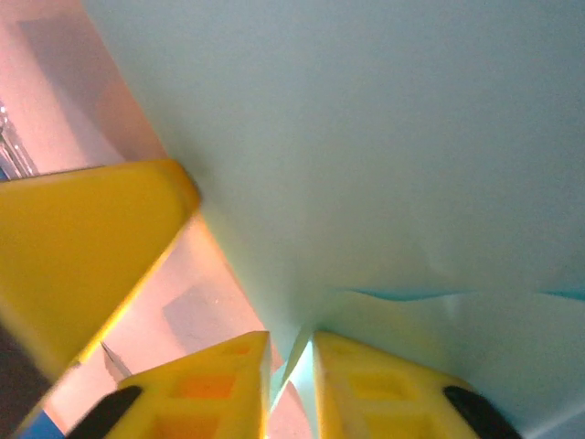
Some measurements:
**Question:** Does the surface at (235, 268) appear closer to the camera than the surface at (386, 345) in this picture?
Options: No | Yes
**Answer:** No

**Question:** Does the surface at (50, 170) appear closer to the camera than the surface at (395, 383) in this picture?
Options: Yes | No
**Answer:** No

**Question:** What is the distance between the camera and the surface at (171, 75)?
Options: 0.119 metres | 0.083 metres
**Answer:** 0.083 metres

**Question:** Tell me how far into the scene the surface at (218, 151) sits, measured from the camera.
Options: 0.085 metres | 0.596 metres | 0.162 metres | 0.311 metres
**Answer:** 0.085 metres

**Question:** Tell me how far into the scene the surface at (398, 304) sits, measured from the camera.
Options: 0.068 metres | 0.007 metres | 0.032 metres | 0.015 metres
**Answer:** 0.068 metres

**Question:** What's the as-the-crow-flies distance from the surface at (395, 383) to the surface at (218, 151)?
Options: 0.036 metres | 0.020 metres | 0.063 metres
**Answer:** 0.063 metres

